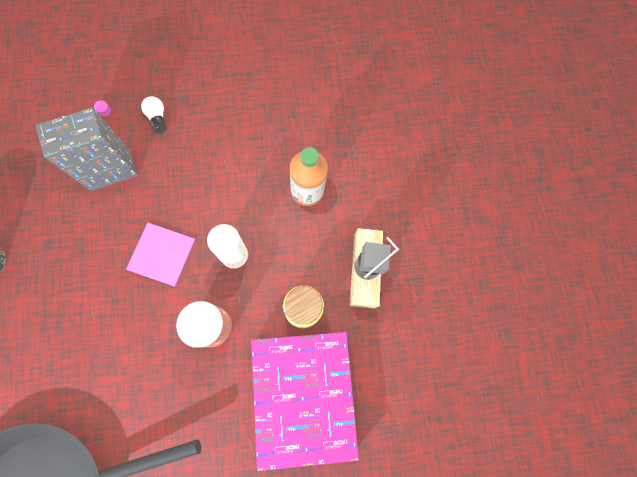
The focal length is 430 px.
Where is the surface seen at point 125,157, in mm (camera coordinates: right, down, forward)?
(-366, -153, 816)

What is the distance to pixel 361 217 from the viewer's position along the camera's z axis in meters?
0.865

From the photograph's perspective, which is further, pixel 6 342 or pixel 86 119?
pixel 6 342

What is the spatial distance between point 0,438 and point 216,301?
15.90 inches

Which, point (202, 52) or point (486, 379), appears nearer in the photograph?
point (486, 379)

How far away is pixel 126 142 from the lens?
34.60 inches

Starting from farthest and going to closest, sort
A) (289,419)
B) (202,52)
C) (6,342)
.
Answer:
(202,52)
(6,342)
(289,419)

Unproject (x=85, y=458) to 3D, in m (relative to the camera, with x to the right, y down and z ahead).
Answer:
(-0.397, 0.375, 0.734)

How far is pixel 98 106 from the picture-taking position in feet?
2.863

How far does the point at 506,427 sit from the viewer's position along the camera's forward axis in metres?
0.783

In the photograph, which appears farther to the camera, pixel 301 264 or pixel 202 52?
pixel 202 52

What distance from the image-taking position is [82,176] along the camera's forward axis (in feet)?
2.584

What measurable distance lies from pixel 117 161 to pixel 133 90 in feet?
0.695

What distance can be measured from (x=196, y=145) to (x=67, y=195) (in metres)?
0.268

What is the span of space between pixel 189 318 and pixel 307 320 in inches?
7.56

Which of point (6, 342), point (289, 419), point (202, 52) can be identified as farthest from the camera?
point (202, 52)

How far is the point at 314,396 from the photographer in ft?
2.362

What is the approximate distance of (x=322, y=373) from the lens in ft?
2.393

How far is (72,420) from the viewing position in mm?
751

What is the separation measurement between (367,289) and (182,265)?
1.152 ft

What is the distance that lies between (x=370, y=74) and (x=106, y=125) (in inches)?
21.53

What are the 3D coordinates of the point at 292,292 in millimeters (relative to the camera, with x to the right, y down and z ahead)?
(-44, 90, 724)

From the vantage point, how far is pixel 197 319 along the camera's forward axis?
27.36 inches
